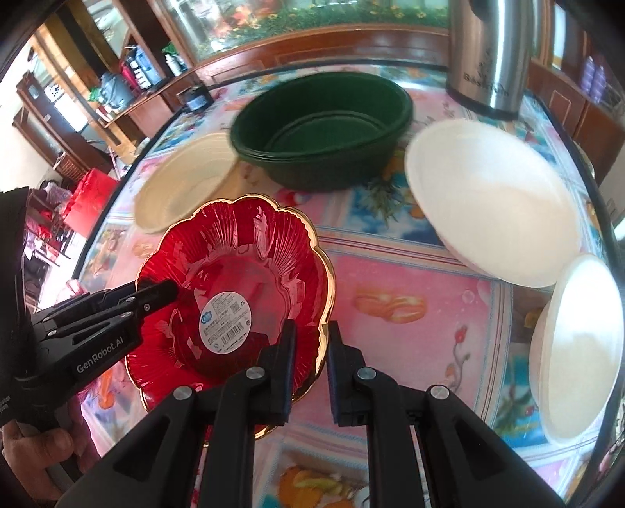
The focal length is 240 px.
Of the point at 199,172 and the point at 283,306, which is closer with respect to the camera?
the point at 283,306

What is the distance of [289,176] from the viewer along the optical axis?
7.00 inches

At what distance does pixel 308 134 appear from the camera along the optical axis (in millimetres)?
254

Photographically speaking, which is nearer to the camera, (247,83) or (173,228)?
(173,228)

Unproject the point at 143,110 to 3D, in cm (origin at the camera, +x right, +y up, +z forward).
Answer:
(-104.3, 96.3, 100.0)

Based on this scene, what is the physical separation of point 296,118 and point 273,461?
0.347 meters

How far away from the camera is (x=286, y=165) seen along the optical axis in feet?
0.509

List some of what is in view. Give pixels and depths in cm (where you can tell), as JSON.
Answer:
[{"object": "steel kettle", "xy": [484, 51]}, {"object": "table", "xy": [410, 313], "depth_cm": 15.2}]

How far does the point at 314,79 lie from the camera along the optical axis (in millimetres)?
221

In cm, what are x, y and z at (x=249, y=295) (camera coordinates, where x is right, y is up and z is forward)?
(-4.2, -2.1, 16.2)

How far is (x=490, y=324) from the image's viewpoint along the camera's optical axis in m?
0.132

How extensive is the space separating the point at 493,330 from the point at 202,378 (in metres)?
0.208

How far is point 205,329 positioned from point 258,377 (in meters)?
0.093

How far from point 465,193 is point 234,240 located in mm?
196

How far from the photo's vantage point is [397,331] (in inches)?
5.87

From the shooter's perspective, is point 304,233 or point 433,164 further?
point 433,164

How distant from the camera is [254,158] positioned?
16.2 centimetres

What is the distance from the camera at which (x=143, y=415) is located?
0.160 metres
